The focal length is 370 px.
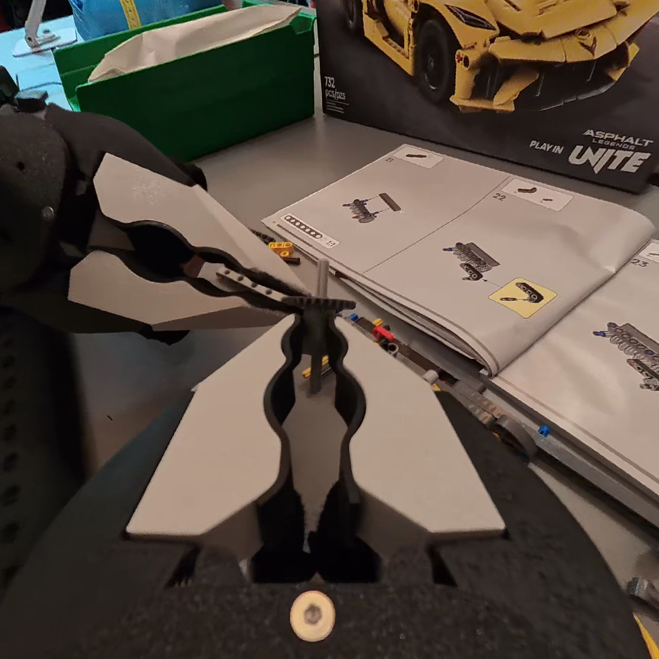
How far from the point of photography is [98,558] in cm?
5.6

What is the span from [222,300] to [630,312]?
0.26 metres

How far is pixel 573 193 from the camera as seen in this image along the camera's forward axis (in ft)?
1.06

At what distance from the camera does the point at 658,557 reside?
161 mm

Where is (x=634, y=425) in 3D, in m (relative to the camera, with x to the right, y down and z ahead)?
(0.159, 0.052, 0.198)

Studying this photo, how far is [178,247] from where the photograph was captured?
0.614ft

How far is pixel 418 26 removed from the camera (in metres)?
0.39

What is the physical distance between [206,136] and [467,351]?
42.0 cm

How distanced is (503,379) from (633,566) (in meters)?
0.10

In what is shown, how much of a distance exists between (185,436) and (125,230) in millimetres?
119

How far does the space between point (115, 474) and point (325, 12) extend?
54.3cm

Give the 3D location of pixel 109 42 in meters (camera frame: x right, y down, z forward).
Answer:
(-0.297, -0.380, 0.526)

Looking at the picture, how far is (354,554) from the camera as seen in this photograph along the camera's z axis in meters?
0.17

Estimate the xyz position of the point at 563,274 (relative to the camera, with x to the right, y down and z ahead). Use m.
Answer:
(0.160, -0.036, 0.267)

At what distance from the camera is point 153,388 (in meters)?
0.25

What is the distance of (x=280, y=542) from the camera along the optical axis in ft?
0.58

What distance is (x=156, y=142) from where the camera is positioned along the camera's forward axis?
17.58 inches

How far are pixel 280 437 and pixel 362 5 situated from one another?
1.623ft
